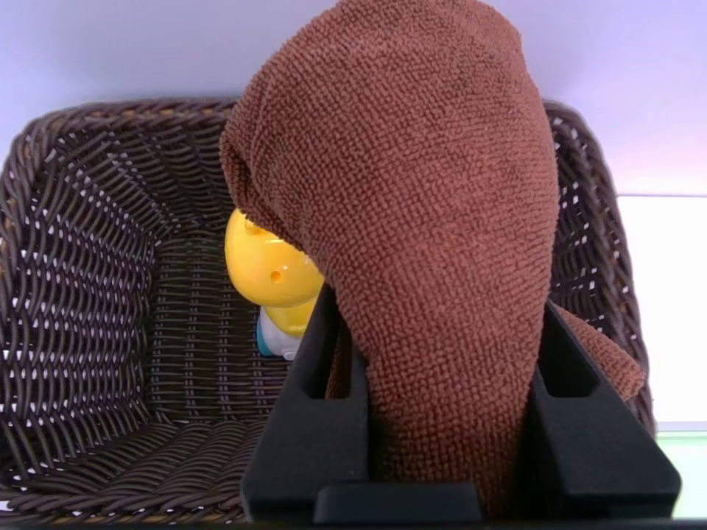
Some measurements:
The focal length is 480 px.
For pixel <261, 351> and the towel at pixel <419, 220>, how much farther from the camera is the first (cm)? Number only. 20.9
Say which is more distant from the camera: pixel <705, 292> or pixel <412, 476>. pixel <705, 292>
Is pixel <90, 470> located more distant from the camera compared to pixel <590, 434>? Yep
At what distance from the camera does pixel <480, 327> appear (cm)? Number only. 7.3
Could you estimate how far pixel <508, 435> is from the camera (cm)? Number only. 7.3
